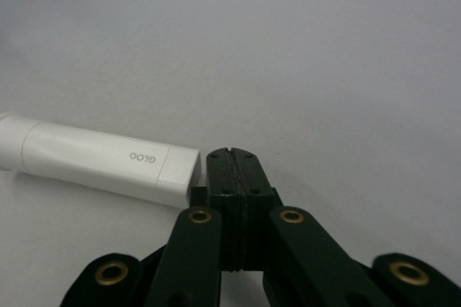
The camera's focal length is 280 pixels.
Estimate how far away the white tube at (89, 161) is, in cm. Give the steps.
Actual size ≈ 2.3 cm
Edges: (85, 185), (95, 131)
Apparent size = √((95 − 85)² + (185 − 131)²) = 55 px
Depth = focal length × actual size ÷ apparent size = 280 × 2.3 ÷ 55 = 11.7 cm
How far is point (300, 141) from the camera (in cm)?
12.9
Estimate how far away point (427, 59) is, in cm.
15.1
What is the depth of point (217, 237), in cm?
6.0
